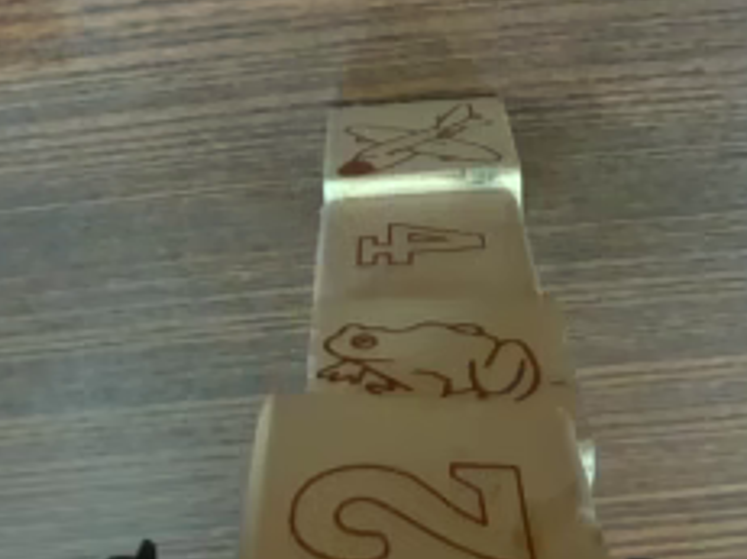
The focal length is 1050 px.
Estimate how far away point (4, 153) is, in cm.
18.9
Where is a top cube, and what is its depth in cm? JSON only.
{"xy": [418, 147], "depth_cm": 16.8}
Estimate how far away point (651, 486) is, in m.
0.230
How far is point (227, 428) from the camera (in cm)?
22.0
